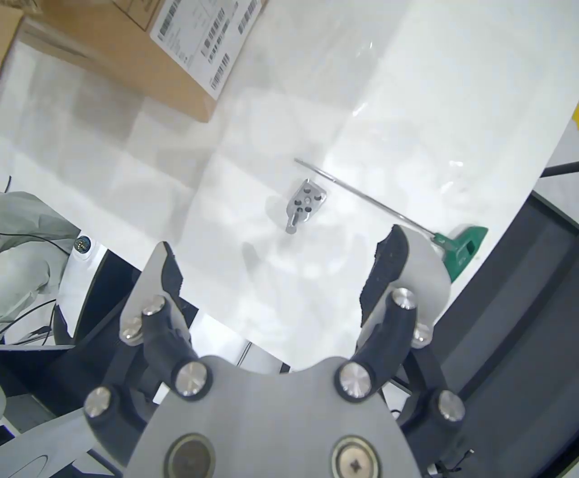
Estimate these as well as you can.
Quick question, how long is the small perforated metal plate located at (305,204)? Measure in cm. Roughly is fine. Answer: 5cm
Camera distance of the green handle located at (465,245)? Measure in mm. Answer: 183mm
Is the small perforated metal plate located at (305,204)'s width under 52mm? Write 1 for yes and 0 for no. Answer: 1
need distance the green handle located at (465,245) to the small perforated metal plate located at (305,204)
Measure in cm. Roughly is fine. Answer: 15cm
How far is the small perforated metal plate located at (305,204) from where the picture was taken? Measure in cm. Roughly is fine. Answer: 21cm
